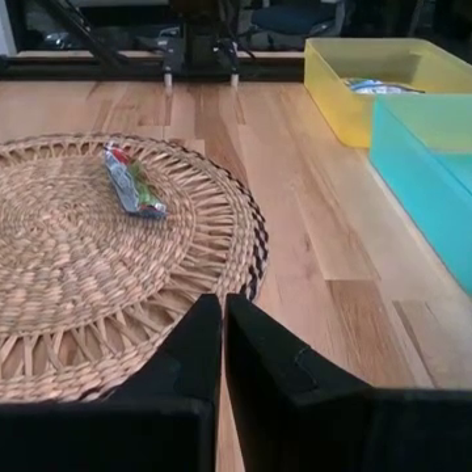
1. How far sideways must you move the gripper to be aligned with the tray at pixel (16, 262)? Roughly is fine.
left: 14 cm
2. How much does the wrist need to advance for the fingertips to be even with the tray? Roughly is fine.
around 21 cm
